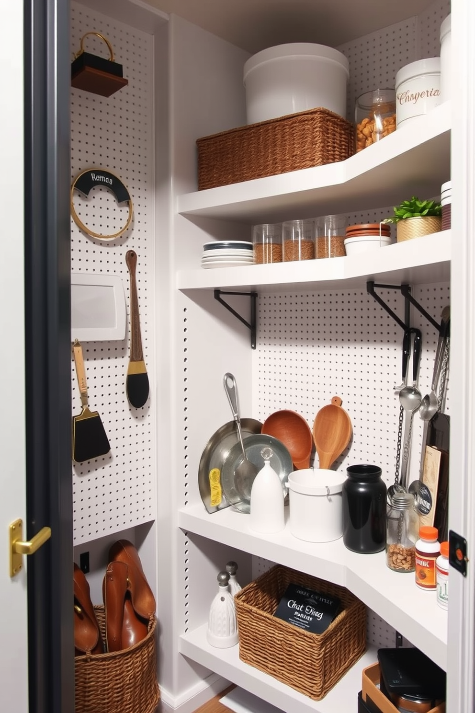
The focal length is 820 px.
Prompt: the camera and the woven wicker basket at <273, 147> less than 320 centimetres apart? Answer in JSON.
Response: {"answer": true}

Prompt: Which has the larger distance to the camera, pixel <19, 598> or the leather shoe in basket at <125, 598>? Answer in JSON.
Response: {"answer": "leather shoe in basket at <125, 598>"}

Prompt: What is the distance between the camera and the white bucket with lid at <295, 80>? In centimetres, please. Answer in JSON.
Response: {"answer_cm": 178}

Prompt: How far off is the metal frying pan at <219, 459> from whoever took this picture? In centimetres, please. Answer in JSON.
Response: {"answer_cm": 203}

Prompt: Report the depth value at pixel <83, 45>. In centimetres, please. Answer in JSON.
Response: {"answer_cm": 180}

Prompt: I need the actual distance from the white bucket with lid at <295, 80> to the woven wicker basket at <273, 147>, not the on-screen one. In centimetres, please. Answer in JSON.
Response: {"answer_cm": 15}

